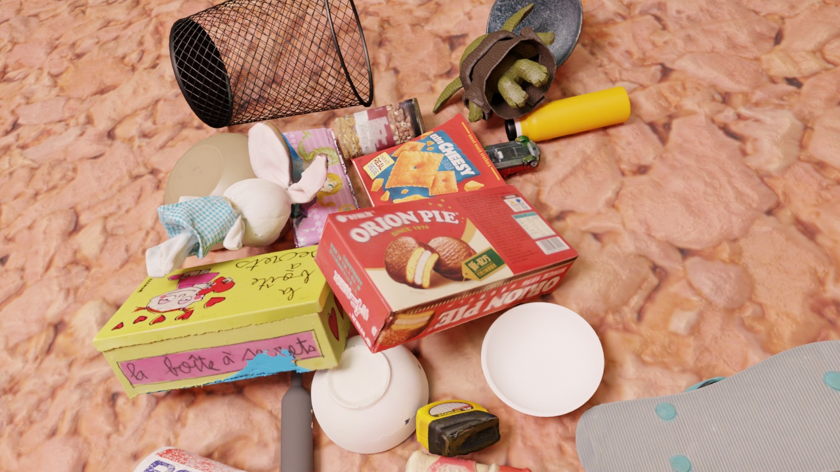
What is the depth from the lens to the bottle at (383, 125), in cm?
75.3
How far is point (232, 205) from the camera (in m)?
0.576
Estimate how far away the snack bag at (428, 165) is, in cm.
69.0
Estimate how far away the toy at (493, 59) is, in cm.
73.2
